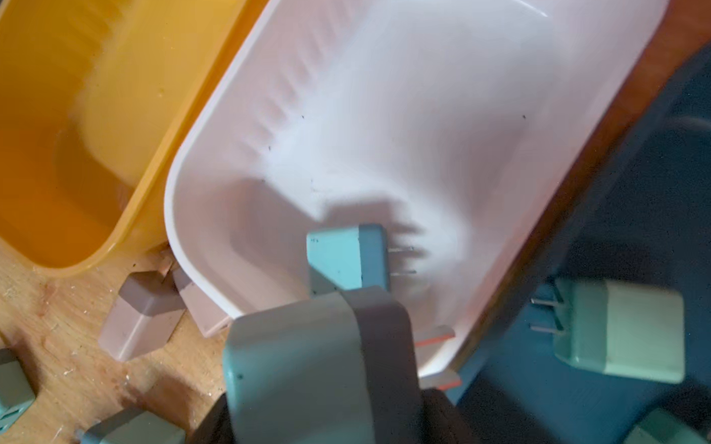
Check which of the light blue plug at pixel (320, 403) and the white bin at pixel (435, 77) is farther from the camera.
white bin
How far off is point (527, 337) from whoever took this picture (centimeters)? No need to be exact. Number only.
20
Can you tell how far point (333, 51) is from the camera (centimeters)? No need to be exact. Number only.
23
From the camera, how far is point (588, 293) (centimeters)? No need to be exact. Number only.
17
